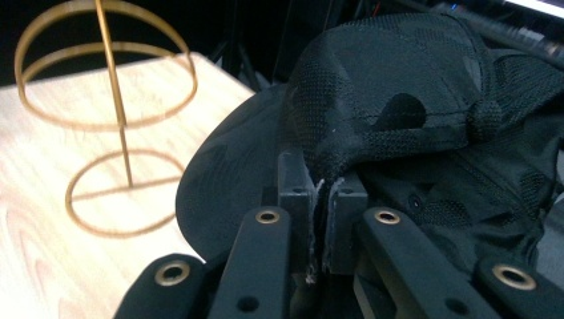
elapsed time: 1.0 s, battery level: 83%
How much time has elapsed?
The elapsed time is 1.0 s.
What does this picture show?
A gripper is holding a dark cap above a light wooden surface, next to a gold-coloured wire stand.
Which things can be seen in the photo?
A dark cap, a gold-coloured wire stand, a light wooden surface and a black gripper.
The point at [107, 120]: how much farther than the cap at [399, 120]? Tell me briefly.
16.9 inches.
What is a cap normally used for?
Covering and shading the head
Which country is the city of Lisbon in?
Lisbon is in Portugal.
